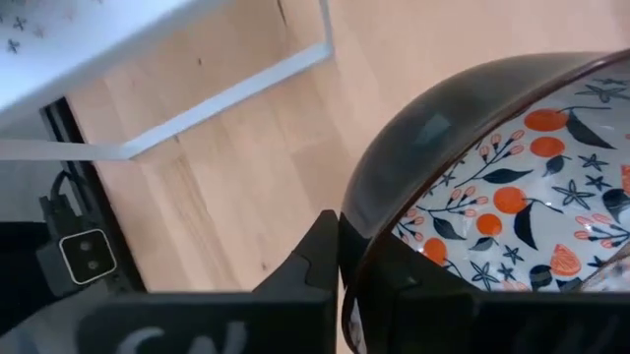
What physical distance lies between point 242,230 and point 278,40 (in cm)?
17.9

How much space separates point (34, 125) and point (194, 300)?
0.393 meters

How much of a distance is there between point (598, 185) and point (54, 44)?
24.7cm

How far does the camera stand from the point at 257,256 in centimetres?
30.4

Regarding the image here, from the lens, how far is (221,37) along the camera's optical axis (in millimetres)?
298

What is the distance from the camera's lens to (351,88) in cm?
28.4

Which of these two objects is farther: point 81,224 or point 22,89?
point 81,224

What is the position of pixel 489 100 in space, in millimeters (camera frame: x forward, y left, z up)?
(71, -39, 17)

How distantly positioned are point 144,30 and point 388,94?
0.197m

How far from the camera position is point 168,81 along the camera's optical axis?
0.307m

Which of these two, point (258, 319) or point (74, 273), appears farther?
point (74, 273)

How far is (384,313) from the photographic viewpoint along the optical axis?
0.229 ft

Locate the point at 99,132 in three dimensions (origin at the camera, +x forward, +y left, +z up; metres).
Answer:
(0.320, 0.218, 0.047)

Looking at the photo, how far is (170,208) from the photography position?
12.33 inches

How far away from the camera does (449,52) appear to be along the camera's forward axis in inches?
10.72

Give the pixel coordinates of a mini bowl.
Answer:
(492,187)

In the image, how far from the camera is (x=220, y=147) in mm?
303

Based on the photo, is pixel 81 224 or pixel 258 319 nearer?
pixel 258 319
